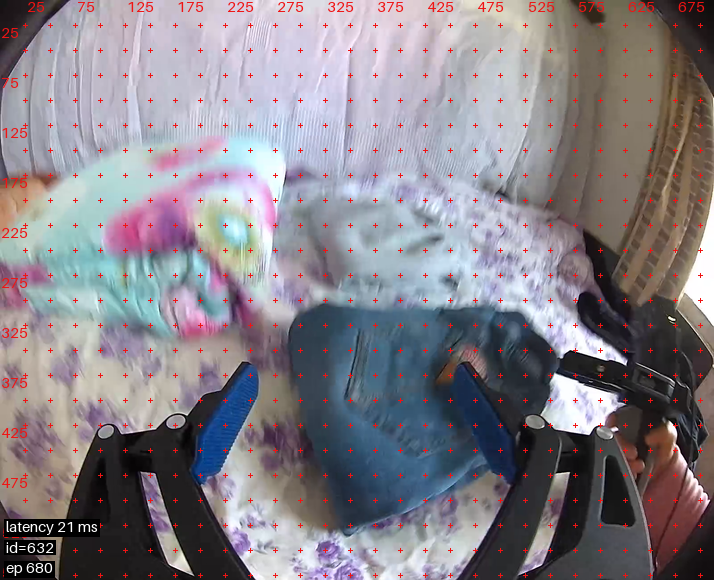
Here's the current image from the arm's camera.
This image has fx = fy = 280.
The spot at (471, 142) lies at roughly 22.2 in from the camera.
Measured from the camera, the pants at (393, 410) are 7.7 in away.
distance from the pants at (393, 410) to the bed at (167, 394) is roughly 7.5 in
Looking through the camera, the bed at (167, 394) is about 7.2 in away.
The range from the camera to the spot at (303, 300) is 13.1 in.
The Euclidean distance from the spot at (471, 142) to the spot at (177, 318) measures 27.5 in.
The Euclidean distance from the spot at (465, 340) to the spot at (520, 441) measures 7.4 in.
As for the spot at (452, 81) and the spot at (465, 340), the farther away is the spot at (452, 81).
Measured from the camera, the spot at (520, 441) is 2.5 in away.
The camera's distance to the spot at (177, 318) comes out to 8.9 in.
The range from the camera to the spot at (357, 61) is 17.3 in.
